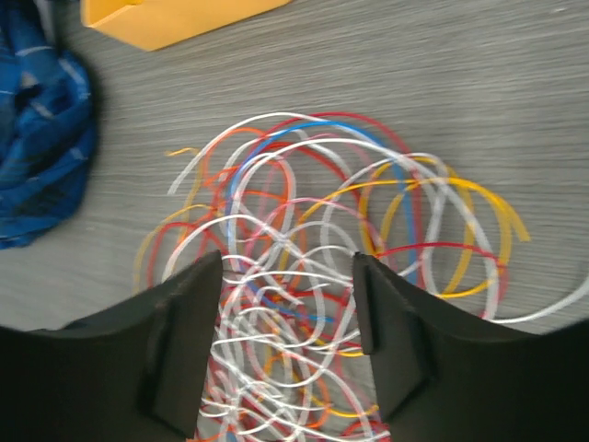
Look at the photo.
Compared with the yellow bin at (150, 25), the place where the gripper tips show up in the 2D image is lower.
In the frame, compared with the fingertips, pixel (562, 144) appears higher.
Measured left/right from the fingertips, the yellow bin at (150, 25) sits 117 millimeters left.
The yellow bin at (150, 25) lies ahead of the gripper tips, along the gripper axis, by 226 millimeters.
